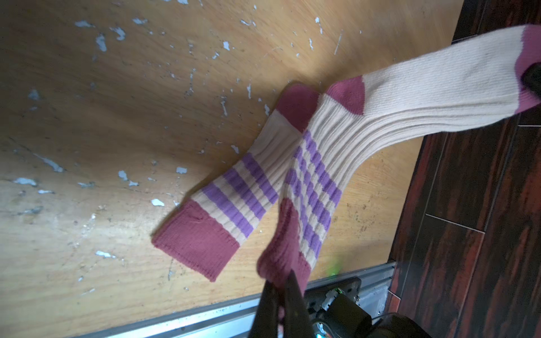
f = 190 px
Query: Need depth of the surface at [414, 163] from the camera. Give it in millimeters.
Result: roughly 499 millimeters
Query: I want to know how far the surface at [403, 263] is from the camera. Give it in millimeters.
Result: roughly 550 millimeters
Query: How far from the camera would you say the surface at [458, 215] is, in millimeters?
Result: roughly 488 millimeters
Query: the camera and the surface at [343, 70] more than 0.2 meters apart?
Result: yes
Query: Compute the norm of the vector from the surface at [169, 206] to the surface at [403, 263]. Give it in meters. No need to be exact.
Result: roughly 0.65 meters
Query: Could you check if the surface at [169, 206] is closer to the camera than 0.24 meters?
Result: yes
